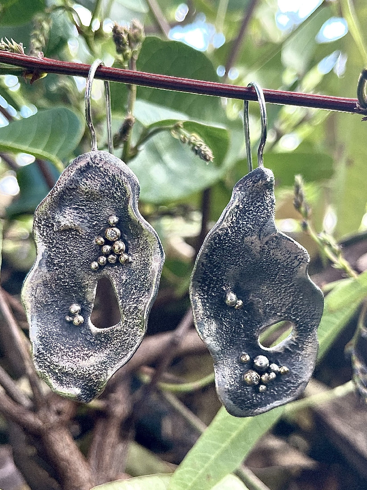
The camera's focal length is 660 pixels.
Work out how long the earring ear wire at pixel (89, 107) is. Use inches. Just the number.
0.6
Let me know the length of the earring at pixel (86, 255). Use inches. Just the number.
2.1
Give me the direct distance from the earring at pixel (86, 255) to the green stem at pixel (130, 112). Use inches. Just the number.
1.2
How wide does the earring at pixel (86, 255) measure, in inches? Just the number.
0.8
